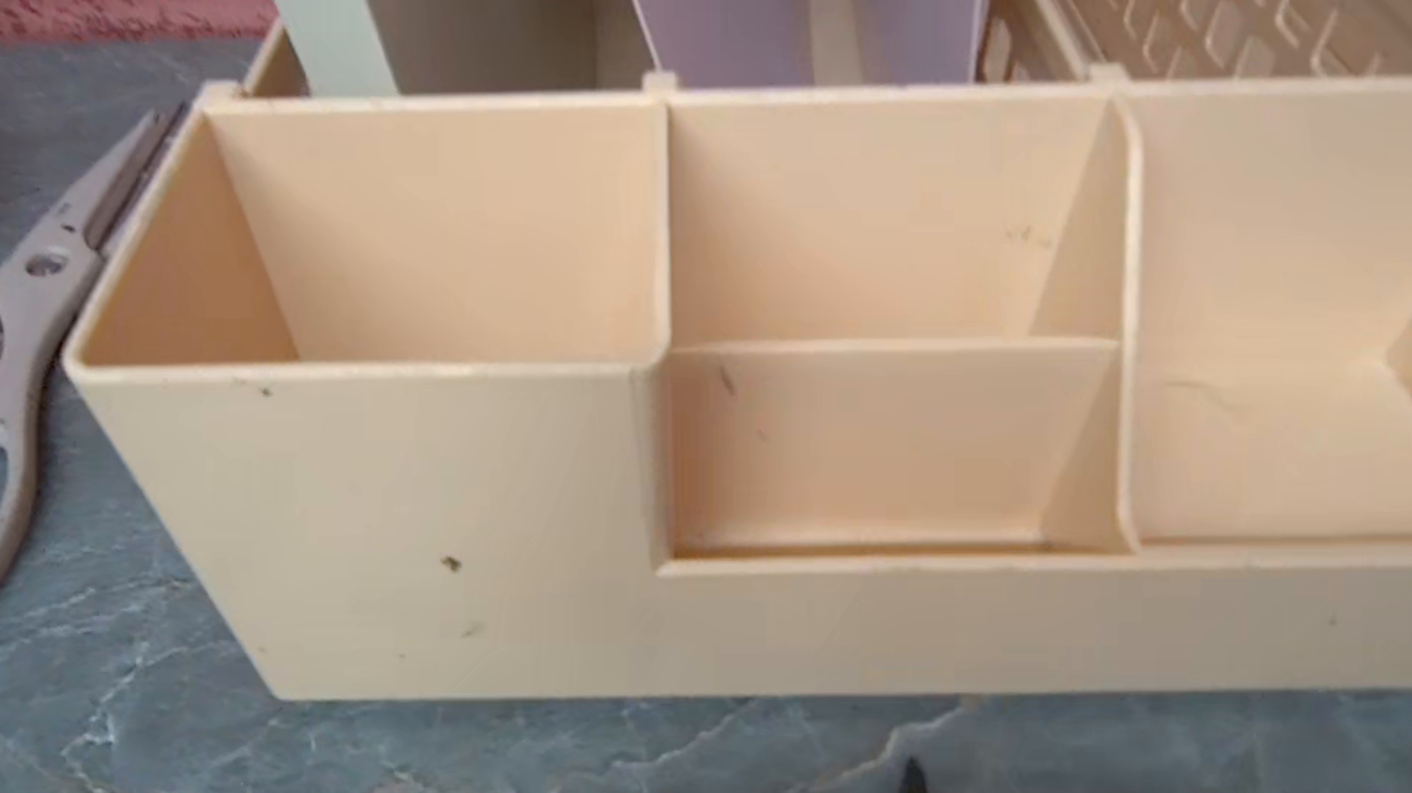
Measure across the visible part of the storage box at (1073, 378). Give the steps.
True size ≈ 10.7 cm
Edge pixels: (1069, 84), (1078, 689)
Size in the image = √((1078 - 1069)² + (689 - 84)²) = 605 px
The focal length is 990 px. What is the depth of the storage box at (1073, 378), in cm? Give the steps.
Depth = focal length · true size / size in the image = 990 · 10.7 / 605 = 17.5 cm
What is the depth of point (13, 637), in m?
0.220
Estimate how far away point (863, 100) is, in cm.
17.2
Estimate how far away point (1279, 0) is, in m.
0.255
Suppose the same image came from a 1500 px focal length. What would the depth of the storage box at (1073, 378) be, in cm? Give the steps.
Depth = focal length · true size / size in the image = 1500 · 10.7 / 605 = 26.5 cm
